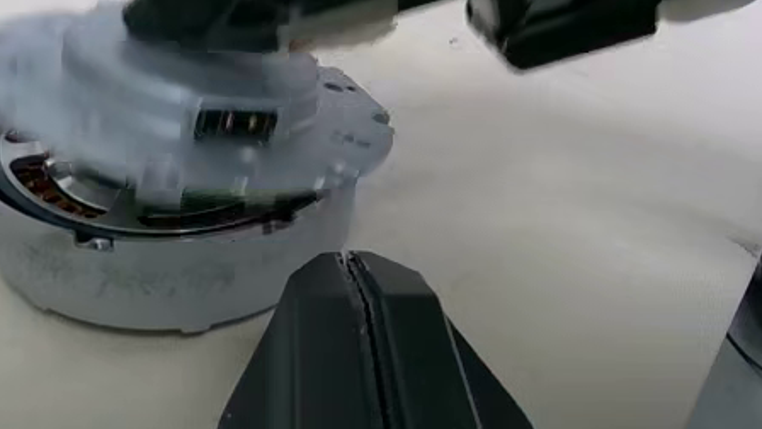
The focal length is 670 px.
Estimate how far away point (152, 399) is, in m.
0.138
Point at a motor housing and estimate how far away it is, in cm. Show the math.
Pixel: (153, 268)
Endpoints: (118, 327), (194, 53)
Apparent size = √((194 − 118)² + (327 − 53)²) = 284 px
Actual size ≈ 5.9 cm
Depth = focal length × actual size ÷ apparent size = 670 × 5.9 ÷ 284 = 13.9 cm
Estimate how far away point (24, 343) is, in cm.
14.7
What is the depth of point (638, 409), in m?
0.142
